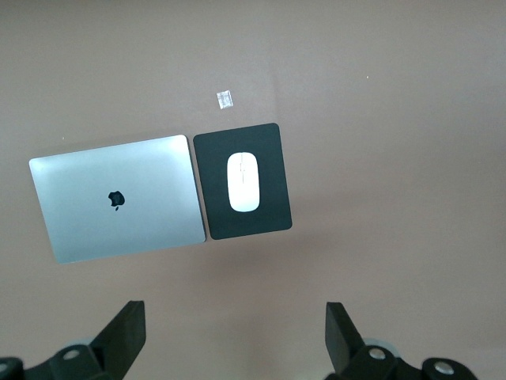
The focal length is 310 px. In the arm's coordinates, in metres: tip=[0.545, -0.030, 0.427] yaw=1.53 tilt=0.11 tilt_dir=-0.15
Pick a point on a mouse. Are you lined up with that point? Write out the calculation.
Mouse: at (244, 182)
Going straight down, the gripper lands at: (252, 183)
Offset right in the image ≈ -0.015 m
Offset up in the image ≈ 0.003 m
Image right, in the arm's axes = (cos(yaw), sin(yaw)) = (cos(1.53), sin(1.53)) = (0.041, 0.999)
Image up, in the arm's axes = (-sin(yaw), cos(yaw)) = (-0.999, 0.041)
Move = offset right × image right + offset up × image up = -0.015 × (0.041, 0.999) + 0.003 × (-0.999, 0.041) = (-0.004, -0.015) m
Target = tip + move = (0.545, -0.030) + (-0.004, -0.015) = (0.541, -0.045) m
Distance to move = √((-0.004)² + (-0.015)²) = 0.016 m
Lined up (within 0.02 m)? 0.016 < 0.02, so yes
